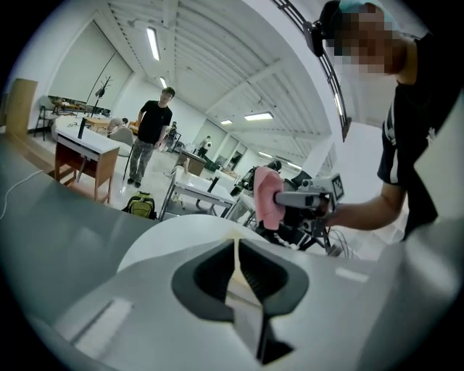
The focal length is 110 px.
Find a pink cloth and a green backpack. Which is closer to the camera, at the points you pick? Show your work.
Pink cloth: at (268, 199), depth ≈ 20.8 cm
Green backpack: at (142, 205), depth ≈ 97.0 cm
Compare the depths: 20.8 < 97.0
Closer: pink cloth
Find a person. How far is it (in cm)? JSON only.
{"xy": [151, 138], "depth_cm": 140.6}
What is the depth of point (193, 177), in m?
1.227
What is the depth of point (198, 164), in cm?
321.6
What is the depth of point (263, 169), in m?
0.210
